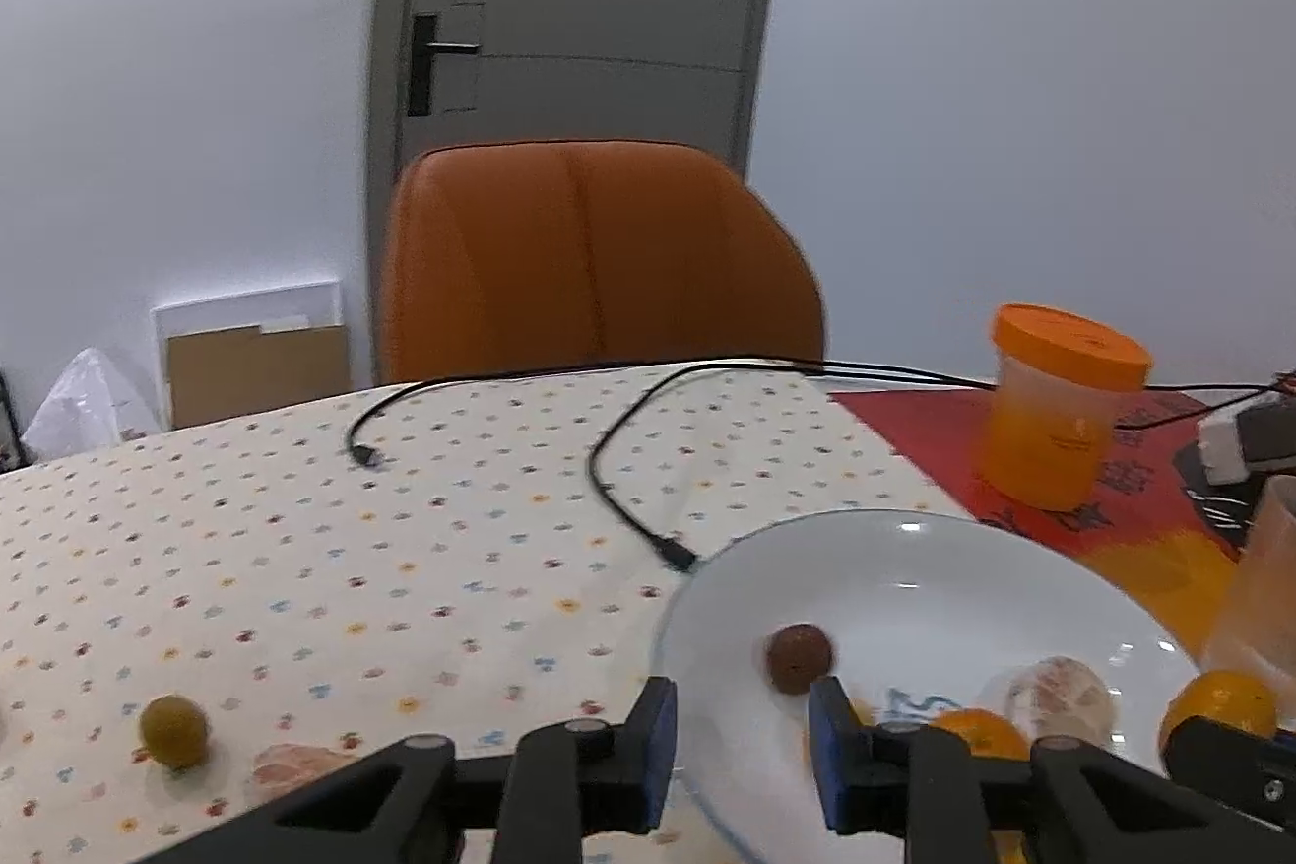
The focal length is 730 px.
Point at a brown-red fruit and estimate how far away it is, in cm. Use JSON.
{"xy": [799, 655], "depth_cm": 25.2}
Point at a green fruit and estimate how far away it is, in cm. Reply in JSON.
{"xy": [173, 730], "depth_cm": 18.2}
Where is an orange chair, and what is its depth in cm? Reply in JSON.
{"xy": [596, 256], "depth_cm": 65.2}
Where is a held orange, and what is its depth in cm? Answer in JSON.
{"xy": [1216, 704], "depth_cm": 16.5}
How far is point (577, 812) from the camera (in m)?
0.08
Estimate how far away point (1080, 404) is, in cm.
38.4
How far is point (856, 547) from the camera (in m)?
0.30
